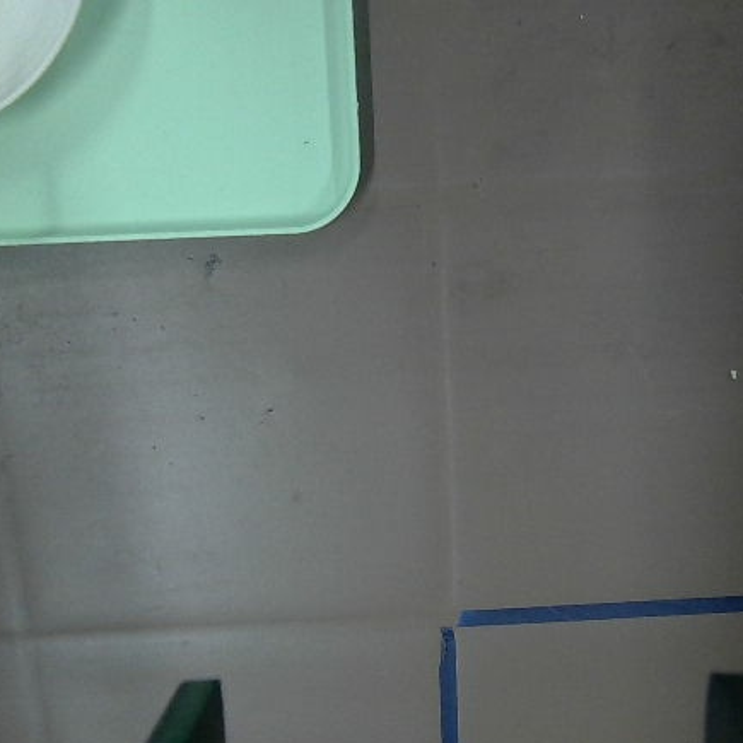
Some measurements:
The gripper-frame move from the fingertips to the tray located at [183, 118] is 123 mm to the left, 179 mm up and 252 mm forward.
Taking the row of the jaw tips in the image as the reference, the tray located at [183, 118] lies above it.
